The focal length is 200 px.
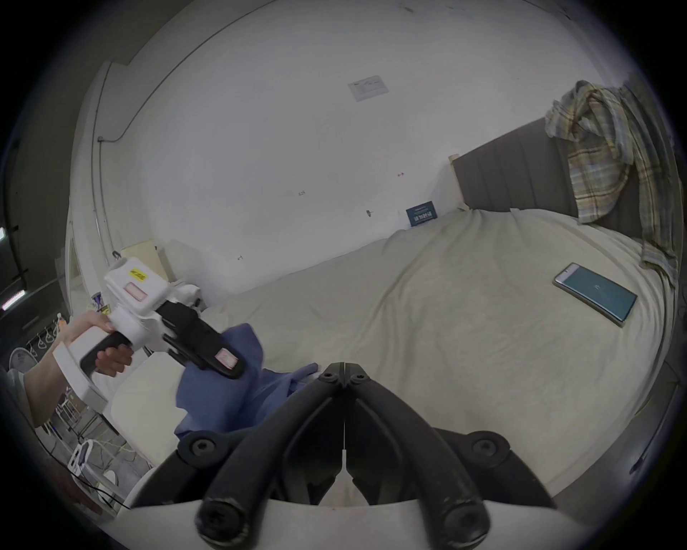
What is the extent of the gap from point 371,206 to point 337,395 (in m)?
1.220

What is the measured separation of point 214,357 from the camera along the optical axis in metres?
0.181

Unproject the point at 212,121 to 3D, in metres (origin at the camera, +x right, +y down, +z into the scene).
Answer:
(-1.032, -1.212, 1.083)

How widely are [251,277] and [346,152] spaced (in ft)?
3.642

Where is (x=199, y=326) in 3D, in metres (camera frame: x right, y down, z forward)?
(-0.164, 0.058, 0.190)

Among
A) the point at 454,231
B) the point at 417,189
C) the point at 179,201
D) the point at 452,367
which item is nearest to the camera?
the point at 452,367

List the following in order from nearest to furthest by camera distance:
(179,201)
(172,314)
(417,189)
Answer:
(172,314) < (417,189) < (179,201)

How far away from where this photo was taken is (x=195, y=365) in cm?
17.7

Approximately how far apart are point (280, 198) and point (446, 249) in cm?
108.8

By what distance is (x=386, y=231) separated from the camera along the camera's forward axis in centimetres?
122.3

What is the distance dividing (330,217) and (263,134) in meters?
0.764

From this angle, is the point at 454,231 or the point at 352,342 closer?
the point at 352,342

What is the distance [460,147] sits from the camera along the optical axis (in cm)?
98.3

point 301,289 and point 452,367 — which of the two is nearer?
point 452,367

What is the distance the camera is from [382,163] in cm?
109.8

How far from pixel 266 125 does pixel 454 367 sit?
157.9 cm

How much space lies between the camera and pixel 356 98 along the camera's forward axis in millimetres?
970

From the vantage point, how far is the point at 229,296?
153.3cm

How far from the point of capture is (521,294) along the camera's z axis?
9.72 inches

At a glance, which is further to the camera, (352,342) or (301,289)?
(301,289)

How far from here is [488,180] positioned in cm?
66.3

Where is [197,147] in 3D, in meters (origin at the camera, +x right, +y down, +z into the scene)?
(-1.187, -1.039, 1.162)

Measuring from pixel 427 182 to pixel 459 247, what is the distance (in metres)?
0.787
